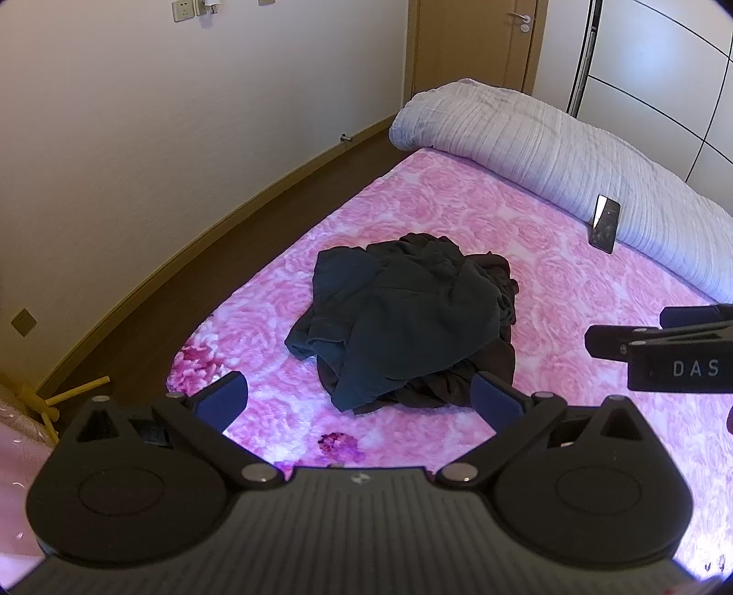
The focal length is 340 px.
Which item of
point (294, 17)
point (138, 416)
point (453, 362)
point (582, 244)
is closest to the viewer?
point (138, 416)

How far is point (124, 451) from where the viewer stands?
6.0 centimetres

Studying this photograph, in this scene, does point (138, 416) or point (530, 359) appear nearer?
point (138, 416)

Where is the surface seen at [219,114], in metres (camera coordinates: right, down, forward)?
(-0.533, -0.739, 1.092)

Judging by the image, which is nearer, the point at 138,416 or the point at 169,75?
the point at 138,416

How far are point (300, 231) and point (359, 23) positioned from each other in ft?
3.76

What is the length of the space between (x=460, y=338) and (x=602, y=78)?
6.682 ft

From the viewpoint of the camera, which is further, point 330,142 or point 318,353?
point 330,142

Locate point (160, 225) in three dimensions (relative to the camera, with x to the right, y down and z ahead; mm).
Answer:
(-777, -319, 1161)

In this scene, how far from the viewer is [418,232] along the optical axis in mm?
694

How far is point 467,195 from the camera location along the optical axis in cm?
79.1

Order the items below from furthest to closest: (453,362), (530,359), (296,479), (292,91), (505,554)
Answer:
(292,91) → (530,359) → (453,362) → (296,479) → (505,554)

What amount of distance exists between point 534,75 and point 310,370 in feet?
6.56

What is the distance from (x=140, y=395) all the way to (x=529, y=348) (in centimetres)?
124.9

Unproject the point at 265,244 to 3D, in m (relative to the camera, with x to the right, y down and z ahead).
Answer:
(-0.418, -0.279, 1.479)

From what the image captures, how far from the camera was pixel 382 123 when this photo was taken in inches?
78.16

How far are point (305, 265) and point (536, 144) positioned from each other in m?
0.70

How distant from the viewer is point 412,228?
701mm

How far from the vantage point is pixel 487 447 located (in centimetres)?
7.2

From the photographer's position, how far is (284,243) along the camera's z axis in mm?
1489

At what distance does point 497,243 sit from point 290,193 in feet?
4.09

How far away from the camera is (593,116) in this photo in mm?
1447

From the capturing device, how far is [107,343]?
45.61 inches
